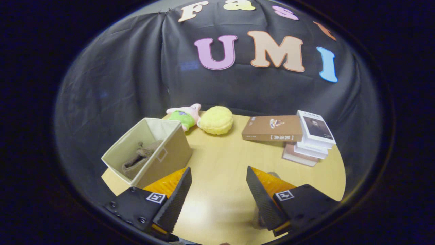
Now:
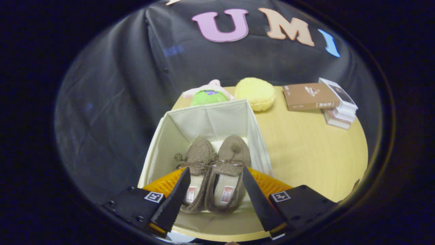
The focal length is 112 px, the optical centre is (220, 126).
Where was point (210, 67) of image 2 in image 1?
[201, 92]
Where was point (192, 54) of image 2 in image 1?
[189, 79]
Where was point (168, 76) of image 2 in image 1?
[169, 92]
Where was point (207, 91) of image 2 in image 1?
[180, 112]
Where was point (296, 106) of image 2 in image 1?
[249, 136]
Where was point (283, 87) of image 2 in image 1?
[250, 118]
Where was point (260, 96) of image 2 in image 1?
[214, 122]
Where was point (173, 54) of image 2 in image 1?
[175, 75]
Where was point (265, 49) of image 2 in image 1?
[249, 79]
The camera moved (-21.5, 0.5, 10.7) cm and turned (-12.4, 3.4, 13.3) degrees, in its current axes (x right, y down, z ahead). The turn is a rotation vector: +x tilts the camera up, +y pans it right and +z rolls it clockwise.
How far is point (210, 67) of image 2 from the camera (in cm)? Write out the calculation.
Same point in image 1: (201, 92)
Lens distortion: too large to triangulate
Estimated depth ~ 61.1 cm
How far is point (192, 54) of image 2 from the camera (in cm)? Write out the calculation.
Same point in image 1: (189, 79)
Lens distortion: too large to triangulate
Estimated depth ~ 53.7 cm
